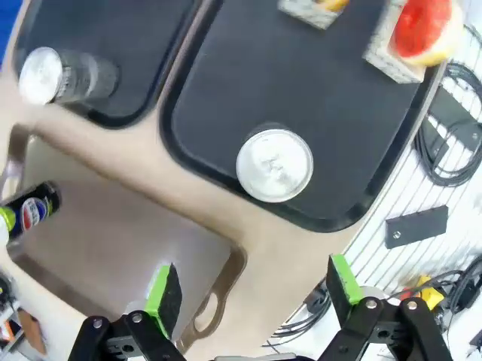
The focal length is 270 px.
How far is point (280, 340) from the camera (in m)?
0.52
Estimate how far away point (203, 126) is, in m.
0.29
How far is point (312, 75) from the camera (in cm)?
27.0
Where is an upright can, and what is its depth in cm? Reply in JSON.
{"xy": [274, 164], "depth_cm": 18.3}
